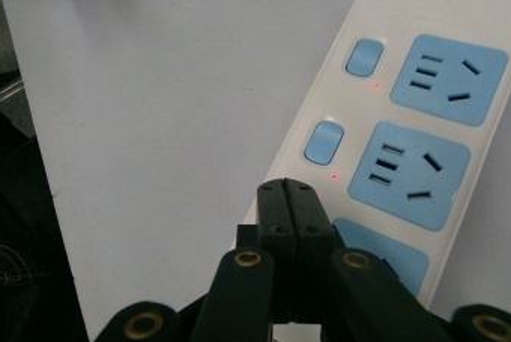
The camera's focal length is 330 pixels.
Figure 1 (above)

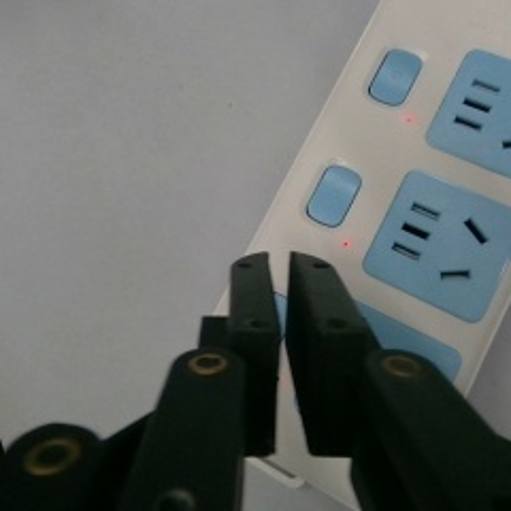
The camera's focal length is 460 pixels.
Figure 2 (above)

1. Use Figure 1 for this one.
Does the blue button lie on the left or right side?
right
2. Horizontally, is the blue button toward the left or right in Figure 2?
right
